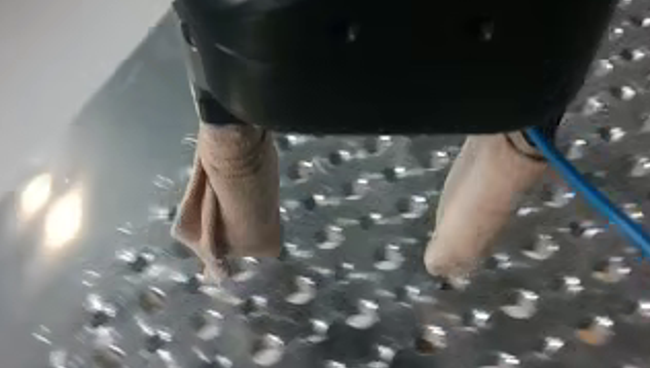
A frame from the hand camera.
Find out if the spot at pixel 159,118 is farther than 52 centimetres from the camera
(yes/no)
No.
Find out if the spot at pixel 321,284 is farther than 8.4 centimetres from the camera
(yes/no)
Yes.
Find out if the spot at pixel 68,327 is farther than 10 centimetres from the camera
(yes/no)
Yes.
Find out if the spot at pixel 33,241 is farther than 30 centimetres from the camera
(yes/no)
No.
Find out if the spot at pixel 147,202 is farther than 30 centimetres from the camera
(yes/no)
No.
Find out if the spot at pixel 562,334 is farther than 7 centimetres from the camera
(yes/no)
Yes.
